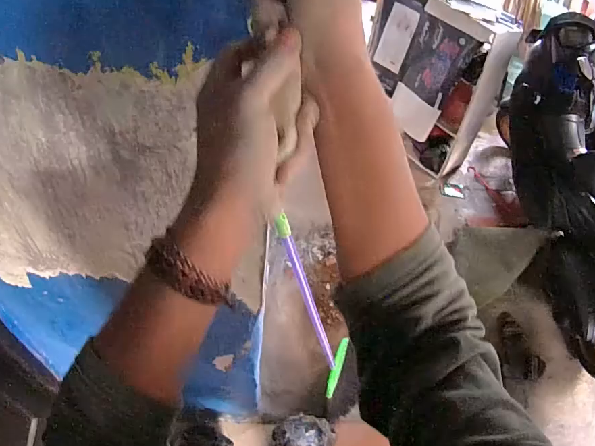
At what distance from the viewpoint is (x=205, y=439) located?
1090 millimetres

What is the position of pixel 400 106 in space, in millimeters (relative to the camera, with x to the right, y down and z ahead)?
(535, -600, 2057)

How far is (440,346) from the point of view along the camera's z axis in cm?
26.4

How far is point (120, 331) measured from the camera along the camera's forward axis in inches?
9.41

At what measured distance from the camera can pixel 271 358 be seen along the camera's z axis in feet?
4.949

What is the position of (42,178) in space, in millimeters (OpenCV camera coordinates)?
(-326, -51, 460)

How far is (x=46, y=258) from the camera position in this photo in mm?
598

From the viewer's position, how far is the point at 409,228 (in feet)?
0.904

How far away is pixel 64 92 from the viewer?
37.0 cm

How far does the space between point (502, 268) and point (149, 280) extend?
5.574ft

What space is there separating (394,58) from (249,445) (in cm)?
187.8

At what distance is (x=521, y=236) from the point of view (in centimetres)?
157.3

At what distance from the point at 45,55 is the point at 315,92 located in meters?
0.288

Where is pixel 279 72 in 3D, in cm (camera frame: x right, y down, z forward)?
(-1.1, -8.8, 23.4)

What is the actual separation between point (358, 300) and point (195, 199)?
137mm

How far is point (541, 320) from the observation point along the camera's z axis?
5.098 ft
